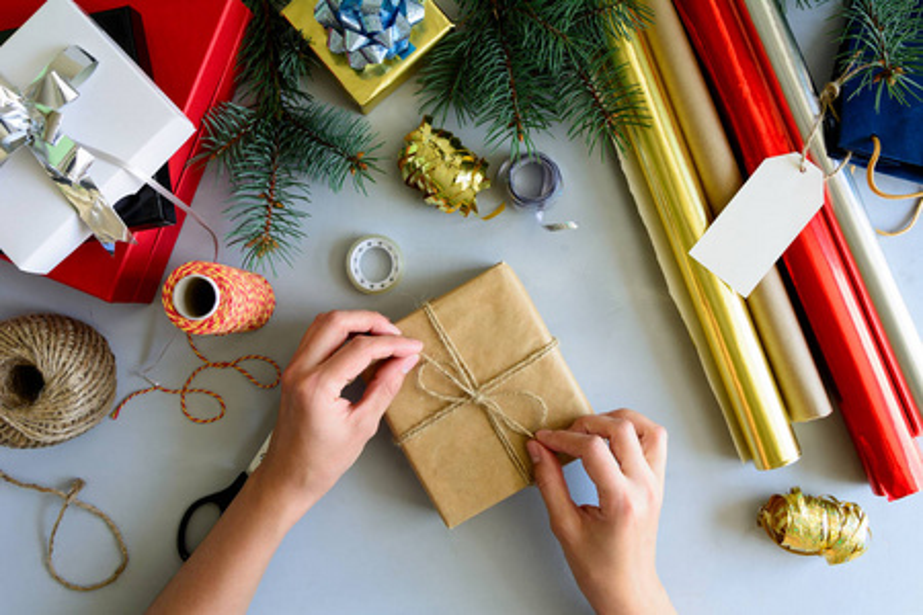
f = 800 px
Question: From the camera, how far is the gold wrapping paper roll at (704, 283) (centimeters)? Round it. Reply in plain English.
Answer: In camera coordinates, the gold wrapping paper roll at (704, 283) has a depth of 61 cm.

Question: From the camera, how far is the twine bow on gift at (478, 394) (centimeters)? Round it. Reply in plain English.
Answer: In camera coordinates, the twine bow on gift at (478, 394) has a depth of 60 cm.

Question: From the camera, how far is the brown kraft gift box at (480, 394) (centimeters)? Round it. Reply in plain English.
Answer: In camera coordinates, the brown kraft gift box at (480, 394) has a depth of 60 cm.

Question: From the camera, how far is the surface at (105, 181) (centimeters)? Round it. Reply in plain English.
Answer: In camera coordinates, the surface at (105, 181) has a depth of 53 cm.

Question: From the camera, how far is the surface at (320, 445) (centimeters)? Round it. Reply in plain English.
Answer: In camera coordinates, the surface at (320, 445) has a depth of 56 cm.

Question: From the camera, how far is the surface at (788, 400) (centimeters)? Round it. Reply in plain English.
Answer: In camera coordinates, the surface at (788, 400) has a depth of 62 cm.

